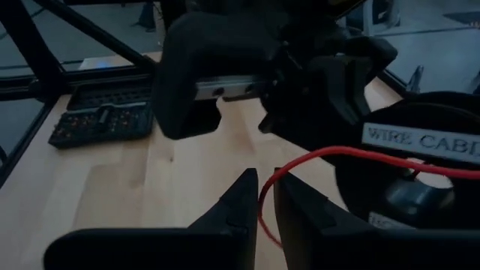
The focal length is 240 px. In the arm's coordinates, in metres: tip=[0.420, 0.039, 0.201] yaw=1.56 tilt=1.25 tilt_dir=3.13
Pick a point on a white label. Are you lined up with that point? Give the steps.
White label: at (451, 145)
Spot straight below the gripper: below the image
Gap right in the image ≈ 0.064 m
Gap up in the image ≈ -0.009 m (as if seen from straight overhead; perspective puts the point's pixel above the landing spot)
Image right, in the arm's axes = (cos(yaw), sin(yaw)) = (cos(1.56), sin(1.56)) = (0.011, 1.000)
Image up, in the arm's axes = (-sin(yaw), cos(yaw)) = (-1.000, 0.011)
Move = gap right × image right + gap up × image up = 0.064 × (0.011, 1.000) + (-0.009) × (-1.000, 0.011) = (0.010, 0.064) m
Target = tip + move = (0.420, 0.039) + (0.010, 0.064) = (0.430, 0.103) m
Distance to move = √(0.010² + 0.064²) = 0.065 m
Lined up (within 0.02 m)? 0.065 ≥ 0.02, so no
